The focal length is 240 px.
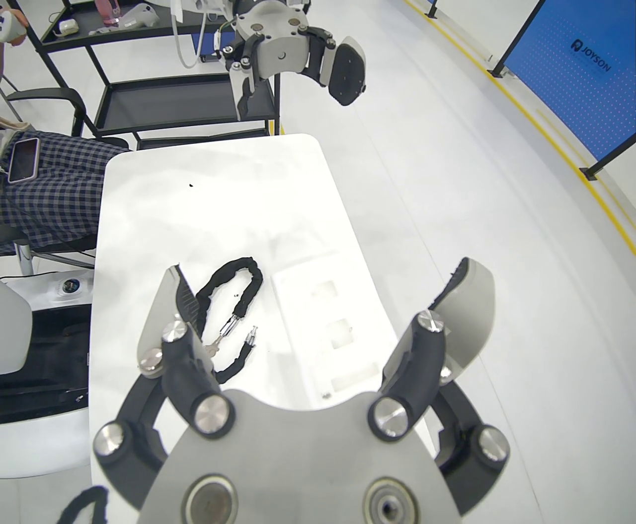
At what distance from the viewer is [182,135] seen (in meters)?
1.403

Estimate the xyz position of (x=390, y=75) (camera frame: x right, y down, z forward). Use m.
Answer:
(0.714, -1.567, 2.020)

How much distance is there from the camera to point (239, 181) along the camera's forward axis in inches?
24.92

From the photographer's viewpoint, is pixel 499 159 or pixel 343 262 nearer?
pixel 343 262

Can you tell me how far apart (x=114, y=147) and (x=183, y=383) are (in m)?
0.902

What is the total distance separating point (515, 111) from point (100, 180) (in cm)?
308.4

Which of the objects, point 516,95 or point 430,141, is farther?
point 516,95

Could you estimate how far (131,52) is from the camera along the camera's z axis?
1.783 metres

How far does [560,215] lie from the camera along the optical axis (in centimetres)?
154.7

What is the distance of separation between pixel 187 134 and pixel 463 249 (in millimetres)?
1786

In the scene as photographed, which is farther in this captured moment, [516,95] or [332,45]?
[516,95]

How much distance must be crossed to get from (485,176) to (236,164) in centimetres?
176.9

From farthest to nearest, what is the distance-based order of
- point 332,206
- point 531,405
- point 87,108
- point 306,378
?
point 87,108 > point 531,405 > point 332,206 > point 306,378

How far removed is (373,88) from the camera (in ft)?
6.227

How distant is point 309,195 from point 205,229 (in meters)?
0.276

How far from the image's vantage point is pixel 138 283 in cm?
49.5

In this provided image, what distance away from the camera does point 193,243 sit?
21.50 inches

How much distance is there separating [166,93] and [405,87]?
1.876 meters

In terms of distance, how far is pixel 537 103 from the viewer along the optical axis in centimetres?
209.6

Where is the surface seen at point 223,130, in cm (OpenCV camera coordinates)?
(-53.2, -73.8, 142.6)

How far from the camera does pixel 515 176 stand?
165.7 centimetres

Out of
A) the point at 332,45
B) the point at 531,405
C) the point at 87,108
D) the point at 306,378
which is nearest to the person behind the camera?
the point at 332,45

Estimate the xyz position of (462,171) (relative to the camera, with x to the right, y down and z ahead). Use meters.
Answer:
(1.068, -0.564, 1.612)
